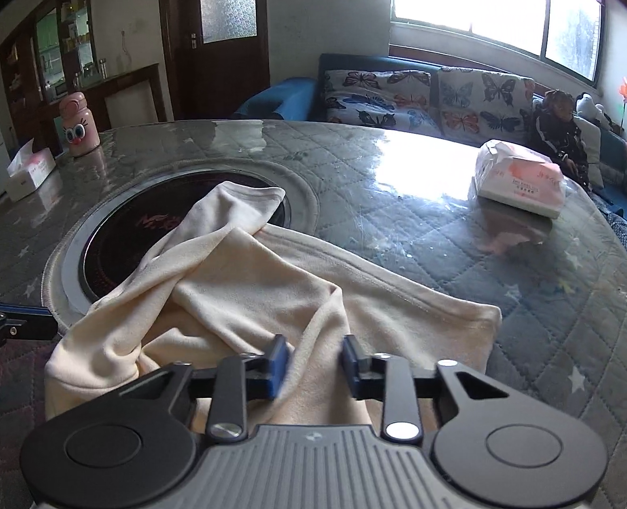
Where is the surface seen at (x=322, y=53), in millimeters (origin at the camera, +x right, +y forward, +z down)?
(55, 1566, -1247)

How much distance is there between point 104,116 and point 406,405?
9.039 ft

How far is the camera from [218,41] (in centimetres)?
181.1

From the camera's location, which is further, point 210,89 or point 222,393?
point 210,89

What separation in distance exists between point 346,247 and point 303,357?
138mm

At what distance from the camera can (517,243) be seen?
0.265 metres

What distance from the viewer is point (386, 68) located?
1485 millimetres

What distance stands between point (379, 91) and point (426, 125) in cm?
32.9

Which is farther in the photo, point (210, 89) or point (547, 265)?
point (210, 89)

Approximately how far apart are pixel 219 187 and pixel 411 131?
1358 millimetres

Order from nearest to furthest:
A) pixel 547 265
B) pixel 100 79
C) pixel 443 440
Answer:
pixel 443 440 < pixel 547 265 < pixel 100 79

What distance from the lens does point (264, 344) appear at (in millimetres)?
155

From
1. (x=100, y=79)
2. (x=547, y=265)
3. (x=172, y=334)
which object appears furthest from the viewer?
(x=100, y=79)

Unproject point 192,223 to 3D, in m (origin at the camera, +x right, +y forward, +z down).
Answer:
(-0.114, 0.267, -0.030)

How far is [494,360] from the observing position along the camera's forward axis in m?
0.171

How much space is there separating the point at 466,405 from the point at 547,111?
1.919m

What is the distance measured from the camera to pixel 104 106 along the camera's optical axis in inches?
68.22

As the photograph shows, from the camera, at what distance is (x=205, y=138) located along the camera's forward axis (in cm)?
48.1

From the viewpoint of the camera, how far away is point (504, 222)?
0.958 feet

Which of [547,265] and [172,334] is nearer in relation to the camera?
[172,334]

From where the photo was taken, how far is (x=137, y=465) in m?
0.038

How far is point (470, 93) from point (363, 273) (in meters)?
1.691

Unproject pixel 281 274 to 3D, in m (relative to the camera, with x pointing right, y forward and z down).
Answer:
(-0.020, 0.191, 0.013)
